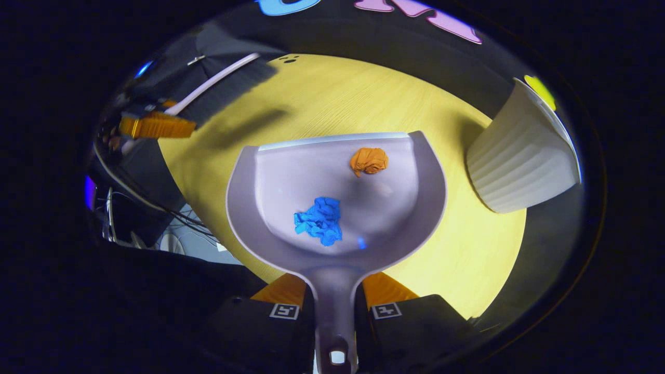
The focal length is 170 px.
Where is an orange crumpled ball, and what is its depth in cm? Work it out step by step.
Pixel: (369, 160)
Edges: (349, 165), (387, 156)
Size in pixels = sqrt((387 - 349)**2 + (165 - 156)**2) = 39 px
Physical size ~ 3.9 cm
Depth = focal length * physical size / size in pixels = 170 * 3.9 / 39 = 17.0 cm
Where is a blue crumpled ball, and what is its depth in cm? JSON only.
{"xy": [319, 220], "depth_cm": 15.4}
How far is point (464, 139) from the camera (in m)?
0.211
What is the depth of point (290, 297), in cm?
8.2
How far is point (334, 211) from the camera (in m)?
0.155
